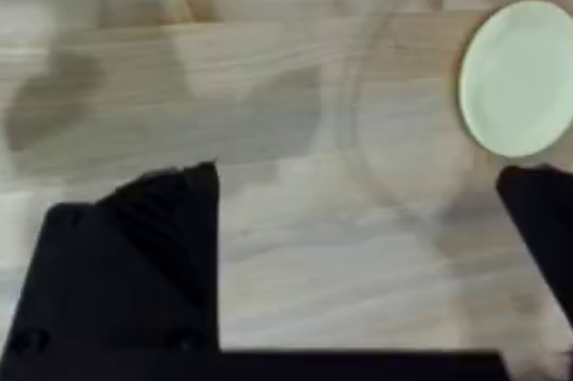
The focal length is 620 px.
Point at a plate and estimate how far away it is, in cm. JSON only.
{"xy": [524, 60], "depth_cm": 45.6}
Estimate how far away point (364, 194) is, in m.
0.438
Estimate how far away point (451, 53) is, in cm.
43.9
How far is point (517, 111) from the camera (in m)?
0.465
